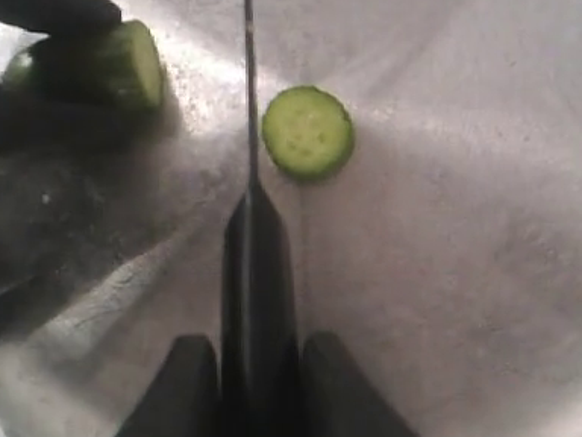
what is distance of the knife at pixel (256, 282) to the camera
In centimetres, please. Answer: approx. 12.3 cm
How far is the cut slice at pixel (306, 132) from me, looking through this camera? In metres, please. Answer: approx. 0.227 m
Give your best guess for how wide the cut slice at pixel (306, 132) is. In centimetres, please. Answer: approx. 2.7 cm
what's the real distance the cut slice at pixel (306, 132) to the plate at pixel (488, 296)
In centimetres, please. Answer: approx. 7.5 cm
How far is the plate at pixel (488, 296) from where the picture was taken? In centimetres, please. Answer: approx. 22.9 cm
